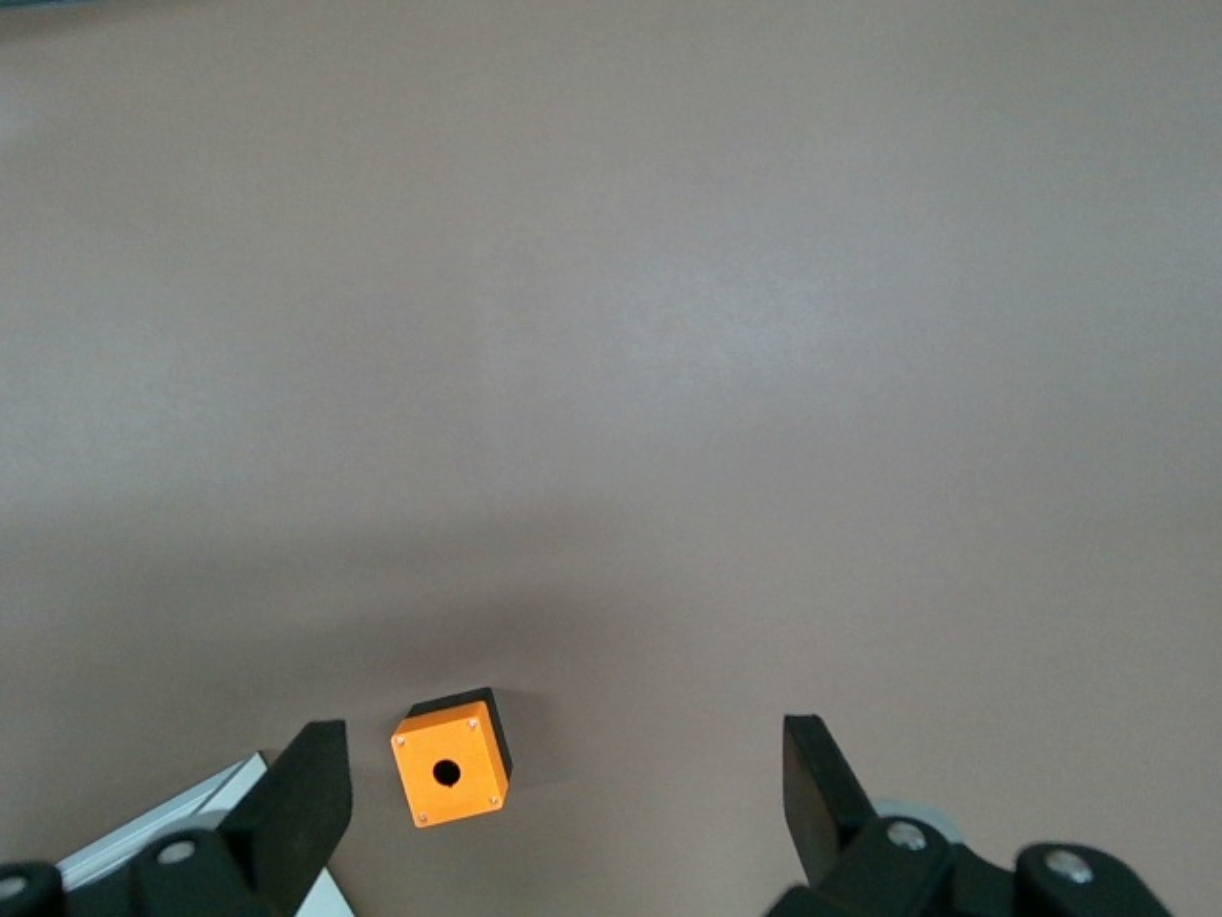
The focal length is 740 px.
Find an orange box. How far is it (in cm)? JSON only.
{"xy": [451, 753], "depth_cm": 57.4}
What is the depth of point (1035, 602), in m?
0.622
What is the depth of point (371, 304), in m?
0.609
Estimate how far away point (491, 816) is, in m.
0.646
